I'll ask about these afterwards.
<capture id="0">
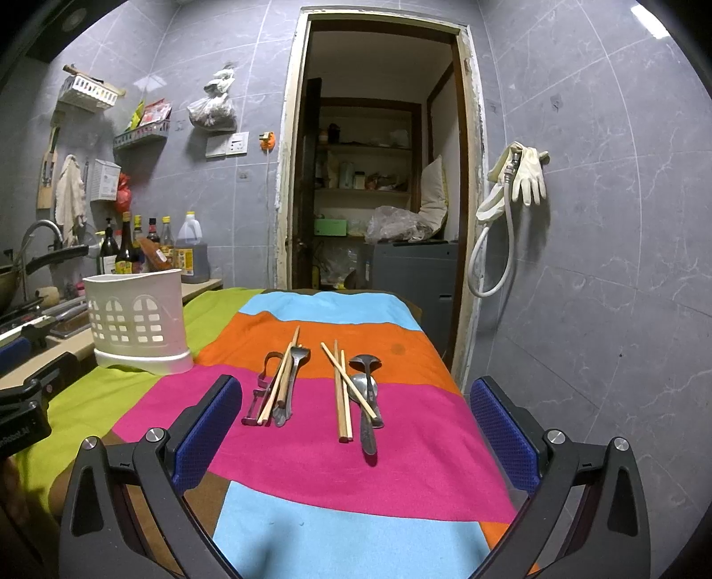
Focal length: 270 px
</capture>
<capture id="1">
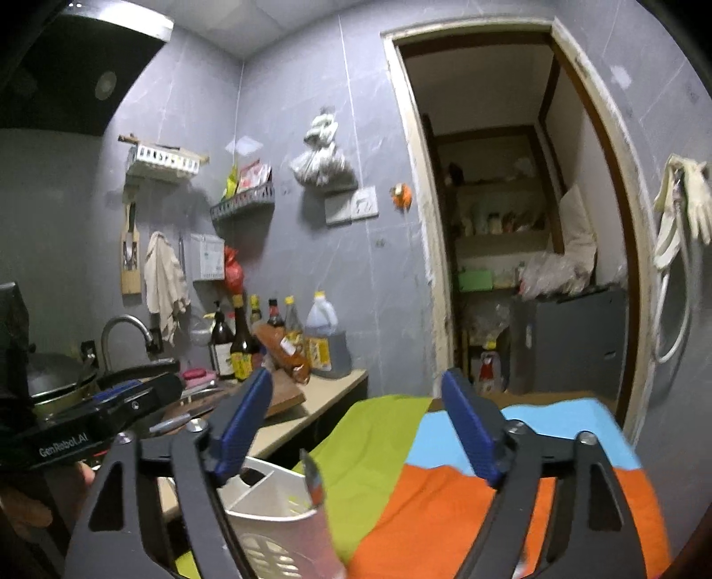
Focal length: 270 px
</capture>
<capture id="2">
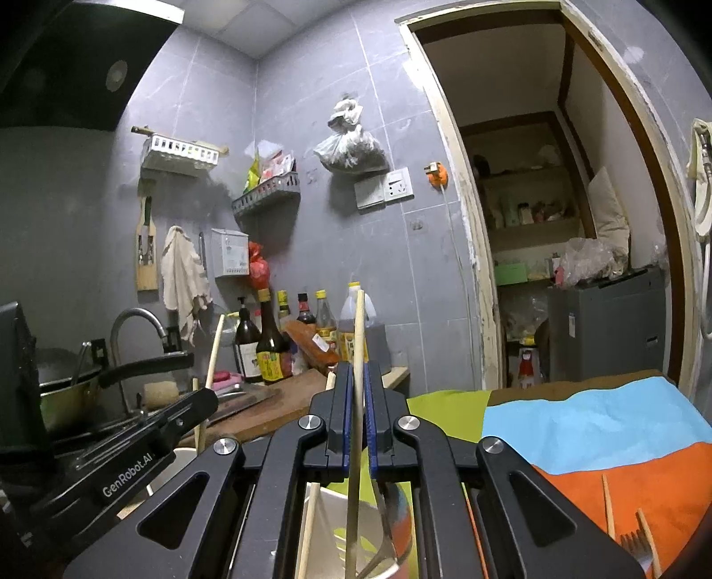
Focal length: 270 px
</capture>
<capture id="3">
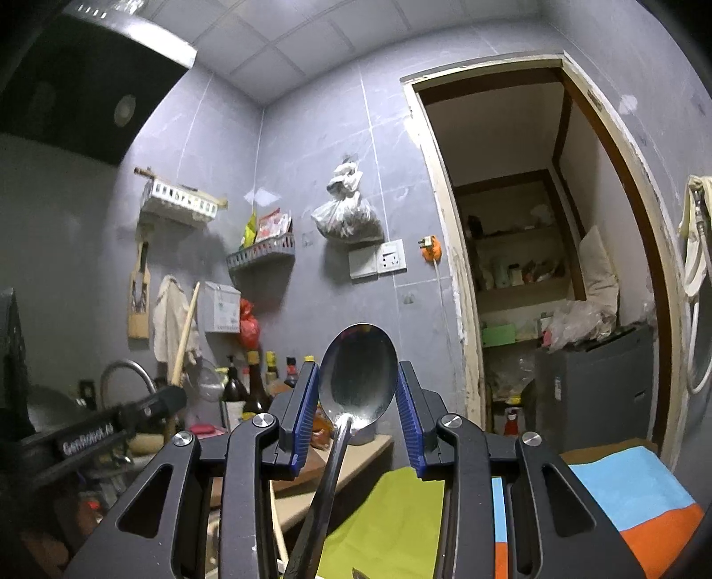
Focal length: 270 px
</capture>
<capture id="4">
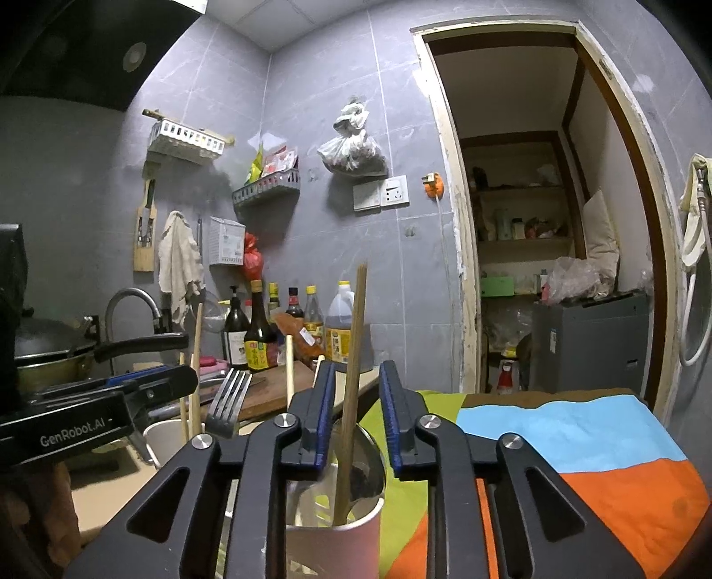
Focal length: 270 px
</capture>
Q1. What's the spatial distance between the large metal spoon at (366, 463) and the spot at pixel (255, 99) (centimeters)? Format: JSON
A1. {"answer_cm": 139.7}

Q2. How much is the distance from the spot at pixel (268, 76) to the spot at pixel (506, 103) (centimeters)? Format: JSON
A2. {"answer_cm": 166.3}

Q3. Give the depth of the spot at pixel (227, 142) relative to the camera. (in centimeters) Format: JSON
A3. {"answer_cm": 74.9}

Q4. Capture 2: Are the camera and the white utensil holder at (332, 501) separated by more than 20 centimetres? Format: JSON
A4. {"answer": false}

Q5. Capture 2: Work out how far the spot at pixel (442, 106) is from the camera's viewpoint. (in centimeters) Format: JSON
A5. {"answer_cm": 62.6}

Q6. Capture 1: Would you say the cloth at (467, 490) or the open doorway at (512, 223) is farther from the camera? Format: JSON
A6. {"answer": "open doorway"}

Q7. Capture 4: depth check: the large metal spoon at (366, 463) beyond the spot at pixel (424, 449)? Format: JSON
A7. {"answer": true}

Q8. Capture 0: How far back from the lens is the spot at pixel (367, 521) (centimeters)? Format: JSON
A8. {"answer_cm": 12.8}

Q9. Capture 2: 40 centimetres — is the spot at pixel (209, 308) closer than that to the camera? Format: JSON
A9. {"answer": false}

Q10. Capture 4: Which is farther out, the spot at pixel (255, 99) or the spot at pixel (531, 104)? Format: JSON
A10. {"answer": "spot at pixel (531, 104)"}

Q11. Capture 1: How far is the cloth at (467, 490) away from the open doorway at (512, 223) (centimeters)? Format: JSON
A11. {"answer_cm": 192.6}

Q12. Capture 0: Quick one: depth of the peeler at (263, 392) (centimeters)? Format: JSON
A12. {"answer_cm": 27.6}

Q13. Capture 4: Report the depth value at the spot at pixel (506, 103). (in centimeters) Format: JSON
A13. {"answer_cm": 142.4}

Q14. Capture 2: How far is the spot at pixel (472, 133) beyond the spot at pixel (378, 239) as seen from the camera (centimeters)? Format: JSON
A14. {"answer_cm": 91.7}

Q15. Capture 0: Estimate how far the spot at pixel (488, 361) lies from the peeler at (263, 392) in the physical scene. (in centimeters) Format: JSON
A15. {"answer_cm": 101.2}

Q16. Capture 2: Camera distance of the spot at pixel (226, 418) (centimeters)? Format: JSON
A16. {"answer_cm": 46.4}

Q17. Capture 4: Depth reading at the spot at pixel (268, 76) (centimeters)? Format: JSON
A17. {"answer_cm": 101.2}

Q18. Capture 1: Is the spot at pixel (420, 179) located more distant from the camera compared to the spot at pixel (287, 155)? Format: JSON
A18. {"answer": false}

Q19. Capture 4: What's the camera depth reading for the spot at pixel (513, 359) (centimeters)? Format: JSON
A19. {"answer_cm": 152.1}

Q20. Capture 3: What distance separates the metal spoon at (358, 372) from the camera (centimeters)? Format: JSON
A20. {"answer_cm": 11.4}

